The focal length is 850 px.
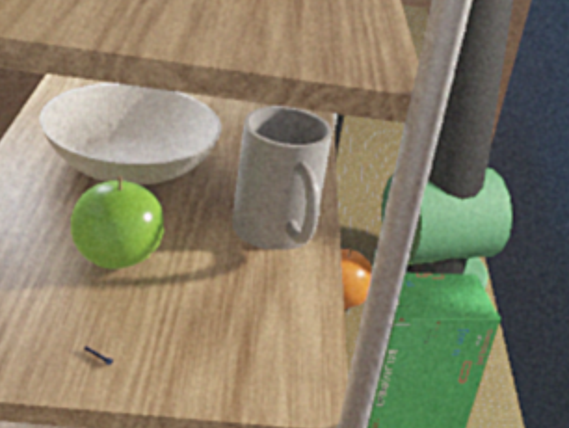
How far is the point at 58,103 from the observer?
0.743 meters

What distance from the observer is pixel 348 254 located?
977mm

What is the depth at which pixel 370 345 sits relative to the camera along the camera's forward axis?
47.1 cm

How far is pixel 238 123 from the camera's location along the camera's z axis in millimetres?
842

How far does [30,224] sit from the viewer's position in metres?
0.657

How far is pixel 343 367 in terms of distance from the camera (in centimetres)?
56.5

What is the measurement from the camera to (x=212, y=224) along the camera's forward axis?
0.687 metres

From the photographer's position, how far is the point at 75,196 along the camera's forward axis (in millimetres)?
696
